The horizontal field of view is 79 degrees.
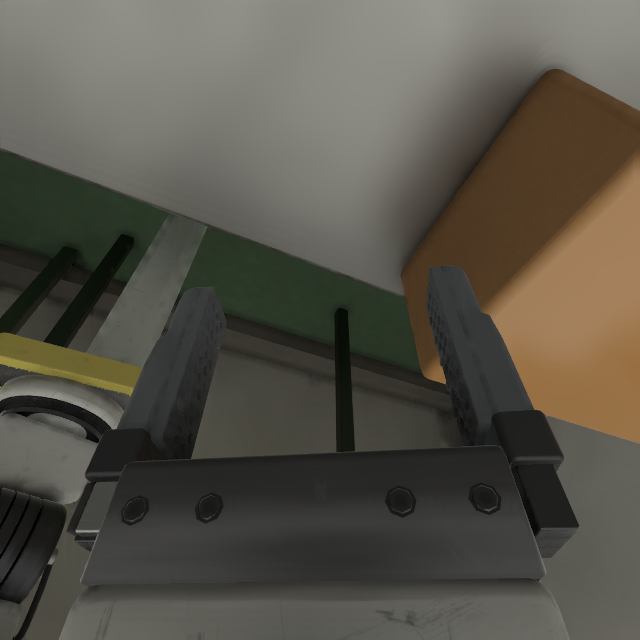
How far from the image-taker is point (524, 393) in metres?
0.085

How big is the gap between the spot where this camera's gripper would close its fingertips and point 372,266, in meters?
0.393

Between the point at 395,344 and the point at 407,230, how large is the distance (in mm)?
1430

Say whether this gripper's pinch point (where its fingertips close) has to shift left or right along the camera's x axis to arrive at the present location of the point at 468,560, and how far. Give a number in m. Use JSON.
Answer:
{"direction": "right", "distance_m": 0.021}

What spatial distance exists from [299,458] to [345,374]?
1384 millimetres

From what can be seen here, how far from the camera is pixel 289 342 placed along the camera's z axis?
69.96 inches

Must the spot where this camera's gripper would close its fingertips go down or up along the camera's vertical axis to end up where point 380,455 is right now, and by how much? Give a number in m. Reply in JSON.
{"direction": "down", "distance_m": 0.032}

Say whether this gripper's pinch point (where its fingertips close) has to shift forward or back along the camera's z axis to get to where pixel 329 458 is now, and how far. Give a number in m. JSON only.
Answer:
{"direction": "back", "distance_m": 0.062}

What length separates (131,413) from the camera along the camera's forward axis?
93mm

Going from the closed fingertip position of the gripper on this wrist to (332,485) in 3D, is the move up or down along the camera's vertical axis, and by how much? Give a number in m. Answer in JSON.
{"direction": "down", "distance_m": 0.036}

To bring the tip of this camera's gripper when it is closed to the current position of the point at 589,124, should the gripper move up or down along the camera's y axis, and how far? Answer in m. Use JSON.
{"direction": "up", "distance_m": 0.133}

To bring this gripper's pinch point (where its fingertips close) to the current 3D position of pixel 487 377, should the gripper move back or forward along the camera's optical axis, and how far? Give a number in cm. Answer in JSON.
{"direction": "back", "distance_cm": 4.2}

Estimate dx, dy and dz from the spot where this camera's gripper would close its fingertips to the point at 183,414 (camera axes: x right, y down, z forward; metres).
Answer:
(-0.035, 0.032, -0.031)

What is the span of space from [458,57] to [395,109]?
0.219 feet

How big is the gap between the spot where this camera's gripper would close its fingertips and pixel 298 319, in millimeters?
1632

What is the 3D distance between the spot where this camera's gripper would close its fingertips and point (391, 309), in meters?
1.609

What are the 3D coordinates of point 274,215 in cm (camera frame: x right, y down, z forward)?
(-5.4, -12.4, 46.3)

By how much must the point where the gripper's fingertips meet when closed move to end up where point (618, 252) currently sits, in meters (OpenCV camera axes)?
(0.214, -0.040, 0.150)

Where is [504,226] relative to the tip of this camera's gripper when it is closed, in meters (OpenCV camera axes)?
(0.159, -0.072, 0.206)

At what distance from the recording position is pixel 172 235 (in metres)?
0.871
